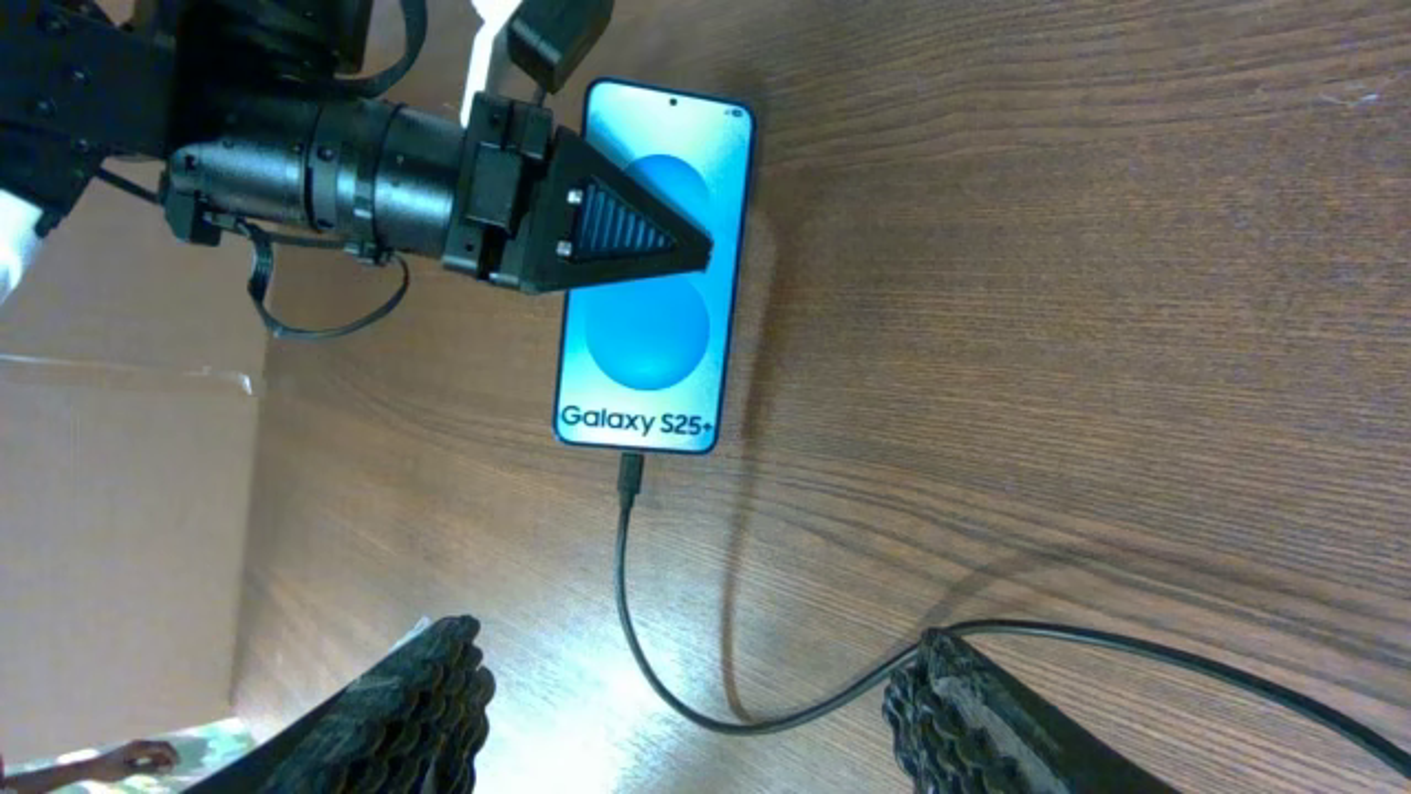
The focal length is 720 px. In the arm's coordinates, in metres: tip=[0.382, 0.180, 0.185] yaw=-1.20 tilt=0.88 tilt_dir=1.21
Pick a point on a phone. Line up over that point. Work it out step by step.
Phone: at (644, 351)
Where the gripper would land: (1088, 549)
Offset right in the picture ≈ -0.166 m
Offset up in the picture ≈ 0.080 m
Picture right, in the arm's axes = (cos(yaw), sin(yaw)) = (cos(-1.20), sin(-1.20)) = (0.362, -0.932)
Picture up, in the arm's axes = (-sin(yaw), cos(yaw)) = (0.932, 0.362)
Move = offset right × picture right + offset up × picture up = -0.166 × (0.362, -0.932) + 0.080 × (0.932, 0.362) = (0.014, 0.184) m
Goal = tip + move = (0.382, 0.180) + (0.014, 0.184) = (0.396, 0.364) m
Distance to move = √(0.014² + 0.184²) = 0.185 m
Lined up before moving (within 0.02 m)? 0.185 ≥ 0.02, so no
